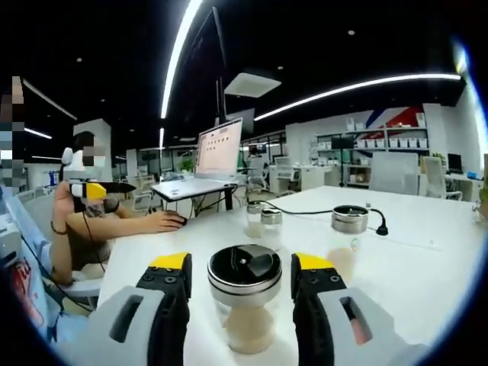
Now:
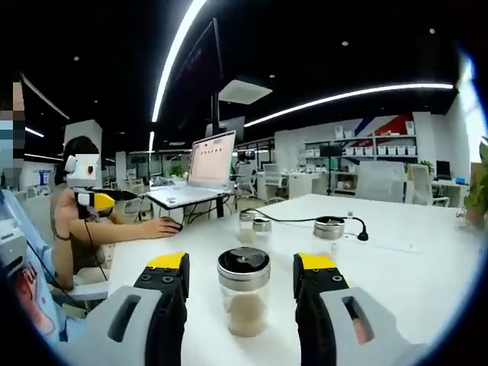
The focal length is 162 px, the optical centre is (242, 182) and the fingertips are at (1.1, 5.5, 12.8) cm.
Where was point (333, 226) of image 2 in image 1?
[355, 218]
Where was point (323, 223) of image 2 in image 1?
[343, 214]
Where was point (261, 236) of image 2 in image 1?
[270, 230]
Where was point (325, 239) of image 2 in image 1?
[345, 232]
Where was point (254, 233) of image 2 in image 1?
[262, 227]
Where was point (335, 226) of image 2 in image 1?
[357, 217]
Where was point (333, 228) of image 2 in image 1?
[355, 219]
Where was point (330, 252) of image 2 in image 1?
[349, 248]
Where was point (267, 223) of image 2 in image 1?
[276, 214]
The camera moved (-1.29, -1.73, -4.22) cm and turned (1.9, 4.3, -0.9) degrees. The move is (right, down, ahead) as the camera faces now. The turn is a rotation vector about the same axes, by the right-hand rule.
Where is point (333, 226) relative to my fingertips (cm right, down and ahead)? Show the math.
Same point in image 1: (355, 218)
Lens distortion: too large to triangulate
Depth ≈ 21.3 cm
Right of the camera ≈ 14.1 cm
Down from the camera ≈ 6.9 cm
Offset = (right, down, depth) - fingertips = (14.1, 6.9, 21.3) - (1.1, 5.5, 12.8) = (13.0, 1.4, 8.5) cm
If I closed now, would that point be between the fingertips? no
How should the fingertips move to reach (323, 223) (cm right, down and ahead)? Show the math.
Same point in image 1: (343, 214)
Lens distortion: too large to triangulate
Depth ≈ 22.6 cm
Right of the camera ≈ 12.9 cm
Down from the camera ≈ 6.6 cm
Offset = (right, down, depth) - fingertips = (12.9, 6.6, 22.6) - (1.1, 5.5, 12.8) = (11.8, 1.1, 9.8) cm
If I closed now, would that point be between the fingertips? no
